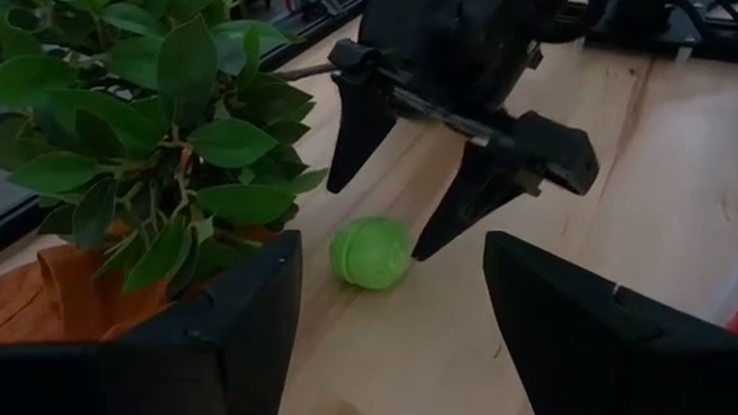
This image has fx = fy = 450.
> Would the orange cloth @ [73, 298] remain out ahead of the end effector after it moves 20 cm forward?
No
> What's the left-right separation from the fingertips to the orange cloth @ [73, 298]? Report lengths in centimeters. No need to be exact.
19 left
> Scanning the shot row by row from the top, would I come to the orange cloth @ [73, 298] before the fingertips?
No
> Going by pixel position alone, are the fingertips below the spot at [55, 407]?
No
